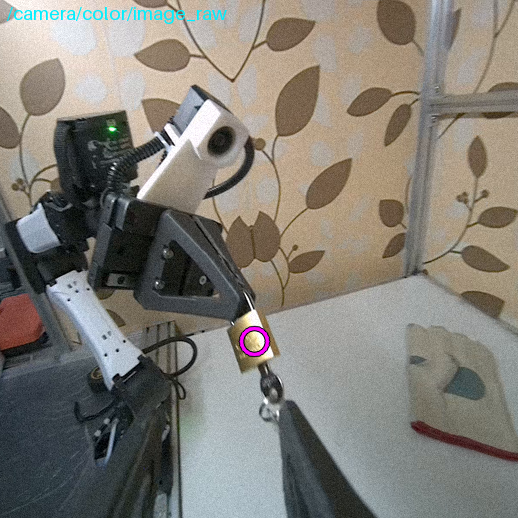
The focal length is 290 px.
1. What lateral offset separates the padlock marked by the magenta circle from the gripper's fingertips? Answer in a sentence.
The lateral shift required before the jaws line up with the padlock marked by the magenta circle is 0.8 inches to the right.
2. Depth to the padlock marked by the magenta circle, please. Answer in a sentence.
The z-distance from the camera to the padlock marked by the magenta circle is 6.0 inches.
